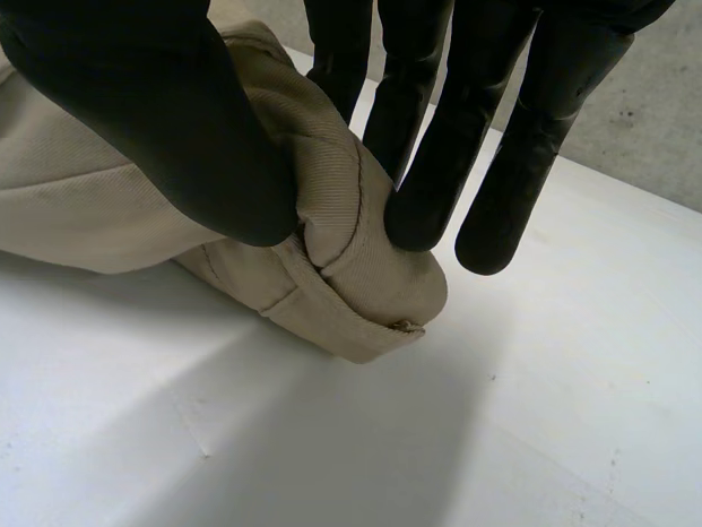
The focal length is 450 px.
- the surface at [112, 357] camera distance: 0.146 m
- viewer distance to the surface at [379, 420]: 0.152 m
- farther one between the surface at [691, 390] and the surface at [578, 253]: The surface at [578, 253]
